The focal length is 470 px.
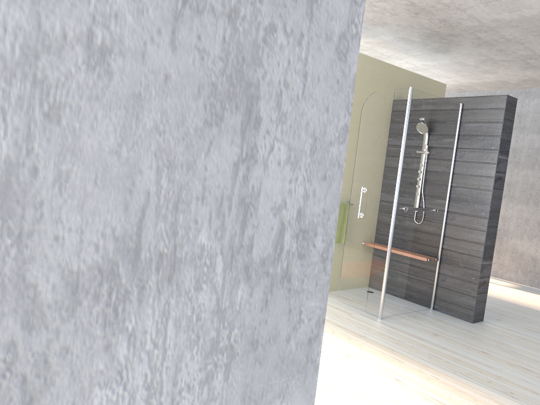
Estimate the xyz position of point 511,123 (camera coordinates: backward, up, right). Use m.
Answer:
(-4.37, 0.74, 2.26)

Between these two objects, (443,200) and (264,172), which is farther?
(443,200)

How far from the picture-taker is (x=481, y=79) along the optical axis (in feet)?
21.1

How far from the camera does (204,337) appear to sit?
24 cm

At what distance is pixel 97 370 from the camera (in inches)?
8.2

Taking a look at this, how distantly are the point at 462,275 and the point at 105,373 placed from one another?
476cm

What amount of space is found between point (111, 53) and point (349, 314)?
14.1 feet

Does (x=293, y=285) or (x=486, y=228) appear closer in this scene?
(x=293, y=285)

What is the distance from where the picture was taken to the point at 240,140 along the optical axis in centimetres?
24

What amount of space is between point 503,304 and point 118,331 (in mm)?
5890

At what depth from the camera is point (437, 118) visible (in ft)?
14.2

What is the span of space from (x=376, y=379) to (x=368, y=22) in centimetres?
334

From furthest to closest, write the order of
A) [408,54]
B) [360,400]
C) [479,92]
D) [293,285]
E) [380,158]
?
1. [479,92]
2. [408,54]
3. [380,158]
4. [360,400]
5. [293,285]

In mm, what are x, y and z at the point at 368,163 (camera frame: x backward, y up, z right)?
(-4380, 363, 926)

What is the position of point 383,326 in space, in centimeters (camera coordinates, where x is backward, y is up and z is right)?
(-402, -107, 98)

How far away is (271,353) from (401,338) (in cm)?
378

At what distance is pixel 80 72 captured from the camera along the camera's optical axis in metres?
0.19

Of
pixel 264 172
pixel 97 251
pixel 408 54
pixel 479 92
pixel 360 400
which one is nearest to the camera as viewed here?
pixel 97 251

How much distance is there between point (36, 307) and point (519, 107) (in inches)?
302

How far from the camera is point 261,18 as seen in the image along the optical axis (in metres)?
0.24

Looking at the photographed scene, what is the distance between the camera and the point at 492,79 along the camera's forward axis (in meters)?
6.35

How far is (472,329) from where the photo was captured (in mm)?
4238

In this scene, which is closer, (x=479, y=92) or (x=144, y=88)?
(x=144, y=88)
